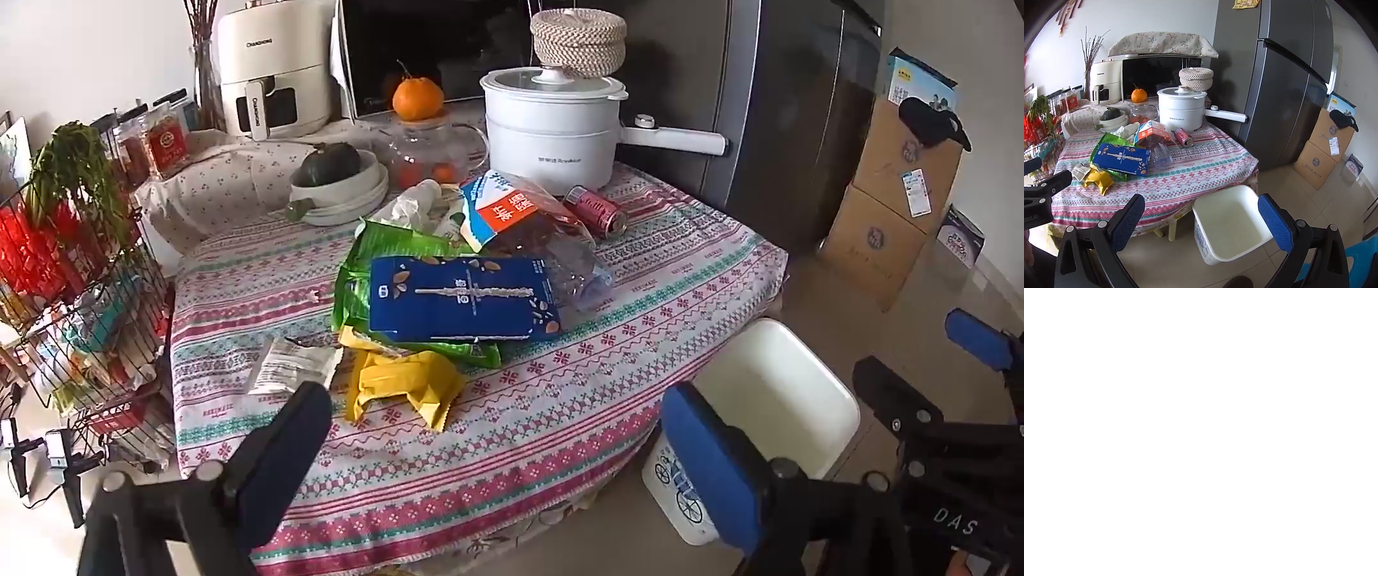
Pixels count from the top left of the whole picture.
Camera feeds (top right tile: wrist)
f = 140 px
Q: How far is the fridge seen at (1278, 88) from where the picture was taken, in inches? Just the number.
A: 21.0
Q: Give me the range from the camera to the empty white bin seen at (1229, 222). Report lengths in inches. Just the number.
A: 19.5
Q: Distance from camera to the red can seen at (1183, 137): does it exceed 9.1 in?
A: Yes
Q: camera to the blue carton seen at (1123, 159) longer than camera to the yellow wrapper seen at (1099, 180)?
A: Yes
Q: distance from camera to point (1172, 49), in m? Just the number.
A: 0.533
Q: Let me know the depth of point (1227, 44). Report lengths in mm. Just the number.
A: 636
